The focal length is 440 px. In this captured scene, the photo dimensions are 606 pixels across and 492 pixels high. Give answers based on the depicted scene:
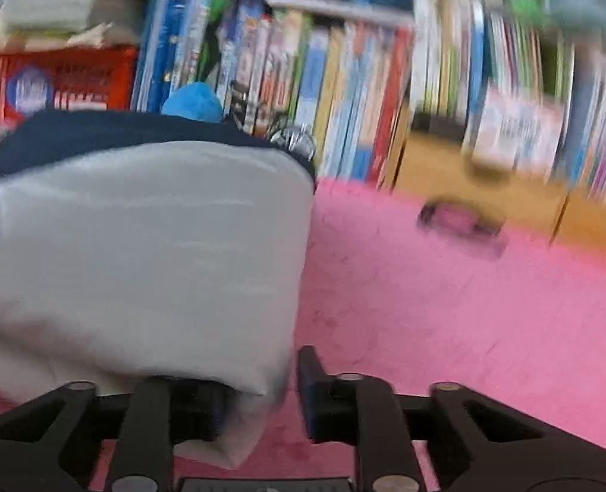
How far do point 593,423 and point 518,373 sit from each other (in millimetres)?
65

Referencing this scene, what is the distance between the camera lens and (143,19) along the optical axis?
55.1 centimetres

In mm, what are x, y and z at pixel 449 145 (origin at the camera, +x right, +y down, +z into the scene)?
(192, -131, 556)

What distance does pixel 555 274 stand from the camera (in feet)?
1.57

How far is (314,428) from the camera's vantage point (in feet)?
0.31

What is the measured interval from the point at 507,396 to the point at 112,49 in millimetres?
599

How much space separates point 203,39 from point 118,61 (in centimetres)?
12.0

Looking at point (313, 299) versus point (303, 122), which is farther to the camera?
point (303, 122)

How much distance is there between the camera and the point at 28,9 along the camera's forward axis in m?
0.49

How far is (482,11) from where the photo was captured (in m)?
0.54

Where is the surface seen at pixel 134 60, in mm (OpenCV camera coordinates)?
(-228, -258, 552)

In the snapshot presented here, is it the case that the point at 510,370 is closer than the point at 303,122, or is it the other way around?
the point at 510,370

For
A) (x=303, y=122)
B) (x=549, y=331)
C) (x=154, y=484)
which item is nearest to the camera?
(x=154, y=484)

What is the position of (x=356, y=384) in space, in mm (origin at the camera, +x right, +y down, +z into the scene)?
(12, 31, 96)

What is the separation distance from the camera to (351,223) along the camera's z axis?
0.46m

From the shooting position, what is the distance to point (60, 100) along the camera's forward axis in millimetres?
567

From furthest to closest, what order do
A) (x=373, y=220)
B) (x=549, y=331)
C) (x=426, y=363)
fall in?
(x=373, y=220), (x=549, y=331), (x=426, y=363)

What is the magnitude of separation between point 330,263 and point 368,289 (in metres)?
0.04

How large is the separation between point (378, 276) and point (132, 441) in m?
0.30

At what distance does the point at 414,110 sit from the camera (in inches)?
21.86

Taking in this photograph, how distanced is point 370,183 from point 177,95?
0.28m

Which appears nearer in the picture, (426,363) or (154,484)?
(154,484)

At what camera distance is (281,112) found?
0.60 metres
